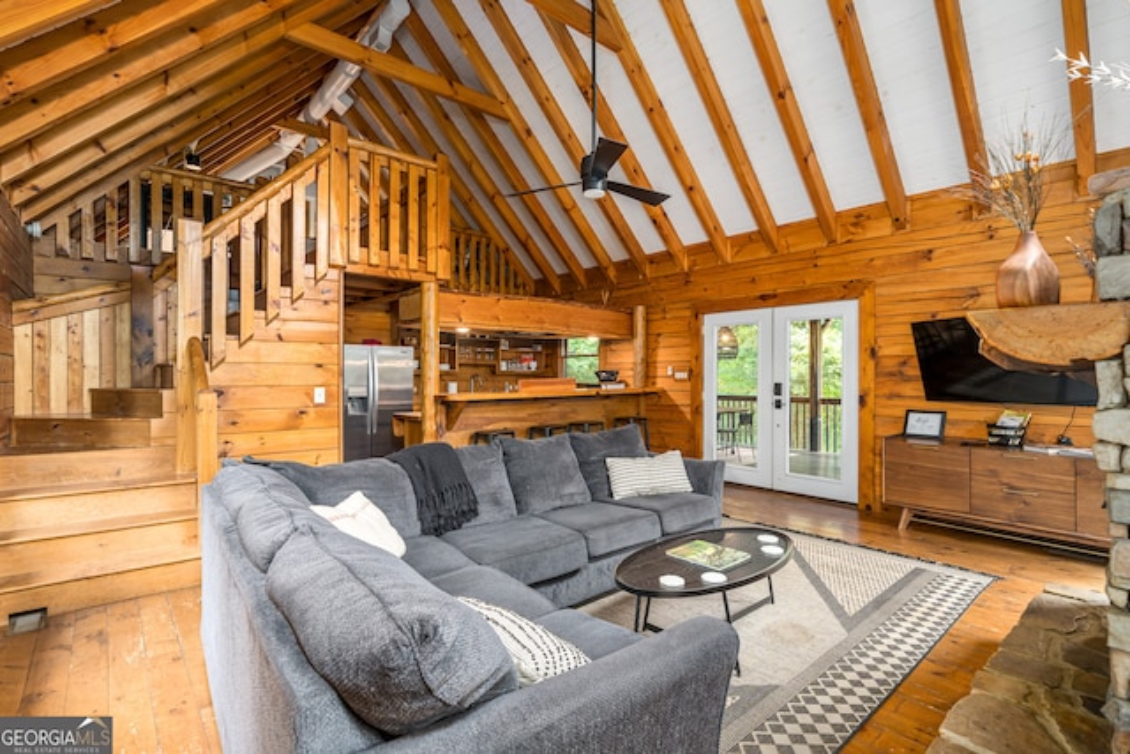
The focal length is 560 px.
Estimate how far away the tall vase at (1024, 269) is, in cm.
192.1
